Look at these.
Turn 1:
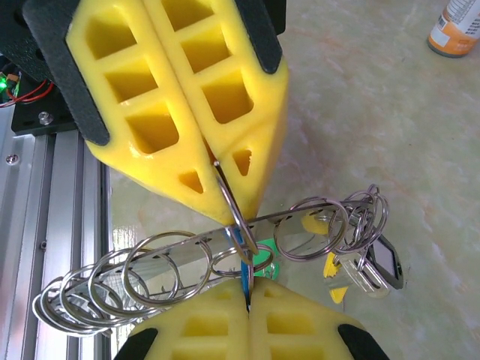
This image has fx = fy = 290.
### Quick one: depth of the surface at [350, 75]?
34.5 centimetres

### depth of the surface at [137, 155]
6.8 centimetres

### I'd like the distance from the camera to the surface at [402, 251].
23.6 centimetres

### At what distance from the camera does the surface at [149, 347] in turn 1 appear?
5.7 centimetres

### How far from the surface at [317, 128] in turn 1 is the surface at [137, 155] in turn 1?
26.1 centimetres

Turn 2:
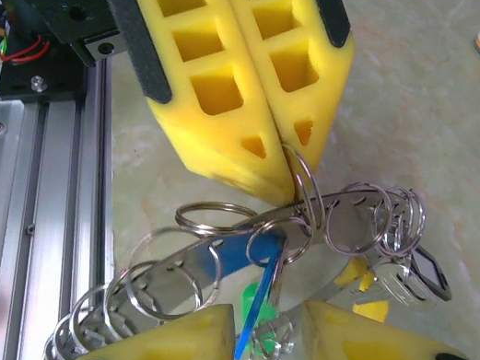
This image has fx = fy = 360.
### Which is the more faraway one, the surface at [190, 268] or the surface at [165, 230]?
the surface at [165, 230]

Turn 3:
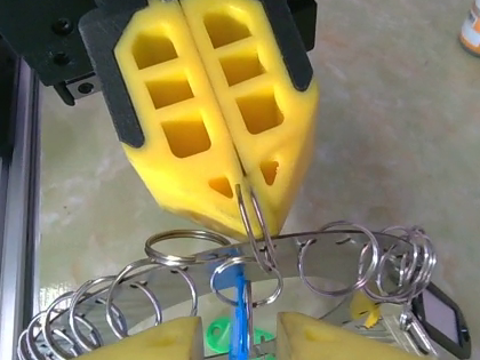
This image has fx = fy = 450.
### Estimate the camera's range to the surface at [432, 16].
46.3 centimetres

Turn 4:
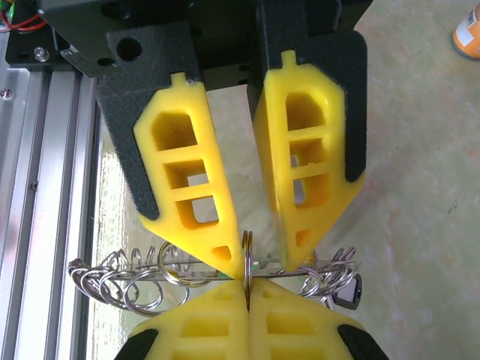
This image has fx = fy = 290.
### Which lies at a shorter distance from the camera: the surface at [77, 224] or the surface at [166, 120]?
the surface at [166, 120]

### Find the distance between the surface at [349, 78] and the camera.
7.6 centimetres

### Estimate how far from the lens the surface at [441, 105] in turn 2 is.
34.8 centimetres

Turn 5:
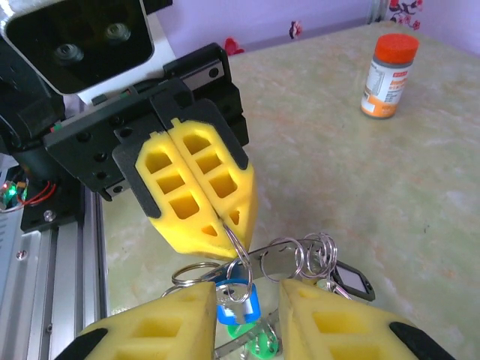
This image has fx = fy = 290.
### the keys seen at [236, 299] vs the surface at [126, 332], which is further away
the keys seen at [236, 299]

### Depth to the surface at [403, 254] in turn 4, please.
26.6 centimetres

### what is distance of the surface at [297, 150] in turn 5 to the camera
41.2 centimetres

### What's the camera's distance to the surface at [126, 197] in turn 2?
28.1 centimetres

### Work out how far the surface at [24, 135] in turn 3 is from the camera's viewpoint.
36.8 centimetres

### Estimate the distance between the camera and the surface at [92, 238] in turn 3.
31.3 centimetres

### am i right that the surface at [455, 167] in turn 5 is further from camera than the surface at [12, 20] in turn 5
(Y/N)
Y

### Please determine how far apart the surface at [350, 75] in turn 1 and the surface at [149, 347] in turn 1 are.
35.9 centimetres

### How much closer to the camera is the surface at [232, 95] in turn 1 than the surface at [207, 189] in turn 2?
21.5 centimetres

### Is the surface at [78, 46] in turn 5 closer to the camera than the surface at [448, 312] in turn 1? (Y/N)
Y

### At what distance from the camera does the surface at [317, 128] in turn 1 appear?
30.3 centimetres

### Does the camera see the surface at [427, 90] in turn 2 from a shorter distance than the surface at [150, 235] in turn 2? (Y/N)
N

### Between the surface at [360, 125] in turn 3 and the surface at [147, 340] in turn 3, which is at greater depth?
the surface at [360, 125] in turn 3

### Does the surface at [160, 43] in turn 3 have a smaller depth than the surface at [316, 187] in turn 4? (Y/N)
N

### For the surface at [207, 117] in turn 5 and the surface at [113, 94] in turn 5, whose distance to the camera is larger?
the surface at [113, 94] in turn 5

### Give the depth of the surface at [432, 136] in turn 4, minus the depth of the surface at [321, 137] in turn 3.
-5.8 centimetres

